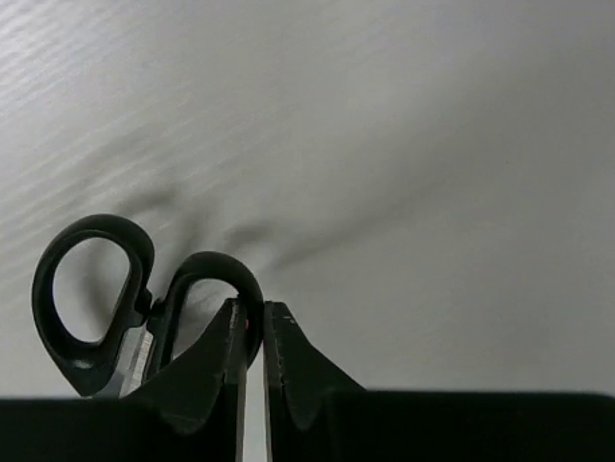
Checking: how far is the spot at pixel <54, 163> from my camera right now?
The camera is separated from the spot at pixel <54, 163> by 14.5 cm.
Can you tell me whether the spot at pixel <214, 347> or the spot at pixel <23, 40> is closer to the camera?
The nearer to the camera, of the spot at pixel <214, 347> and the spot at pixel <23, 40>, is the spot at pixel <214, 347>.
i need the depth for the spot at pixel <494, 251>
In camera coordinates, the spot at pixel <494, 251> has a depth of 16.8 cm.
